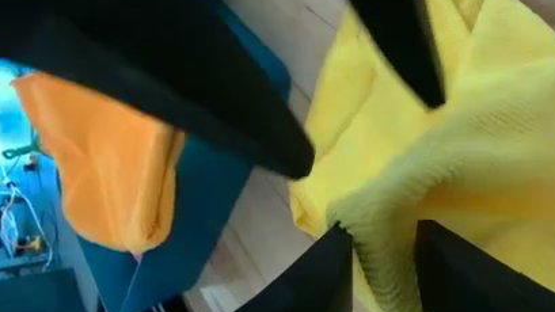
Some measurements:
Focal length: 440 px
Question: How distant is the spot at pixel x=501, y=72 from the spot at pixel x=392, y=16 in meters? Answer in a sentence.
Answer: A string stretched from the spot at pixel x=392, y=16 to the spot at pixel x=501, y=72 would measure 0.116 m.

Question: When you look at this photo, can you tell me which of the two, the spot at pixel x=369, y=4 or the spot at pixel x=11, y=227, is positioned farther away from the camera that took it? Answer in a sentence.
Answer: Of the spot at pixel x=369, y=4 and the spot at pixel x=11, y=227, the more distant from the viewpoint is the spot at pixel x=11, y=227.

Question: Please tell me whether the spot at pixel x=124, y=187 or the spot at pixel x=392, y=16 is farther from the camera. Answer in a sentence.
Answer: From the camera's viewpoint, the farther of the spot at pixel x=124, y=187 and the spot at pixel x=392, y=16 is the spot at pixel x=124, y=187.

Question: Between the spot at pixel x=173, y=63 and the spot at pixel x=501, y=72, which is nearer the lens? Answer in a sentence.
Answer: The spot at pixel x=501, y=72 and the spot at pixel x=173, y=63 differ in depth, and the closer of them is the spot at pixel x=173, y=63.

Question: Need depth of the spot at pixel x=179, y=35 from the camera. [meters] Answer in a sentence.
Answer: The camera is separated from the spot at pixel x=179, y=35 by 0.089 m.

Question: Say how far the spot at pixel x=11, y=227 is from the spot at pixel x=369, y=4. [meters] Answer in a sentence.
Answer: The Euclidean distance from the spot at pixel x=11, y=227 to the spot at pixel x=369, y=4 measures 4.435 m.

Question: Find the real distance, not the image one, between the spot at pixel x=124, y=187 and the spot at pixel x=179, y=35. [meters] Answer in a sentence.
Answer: From the spot at pixel x=124, y=187 to the spot at pixel x=179, y=35 it is 0.283 m.

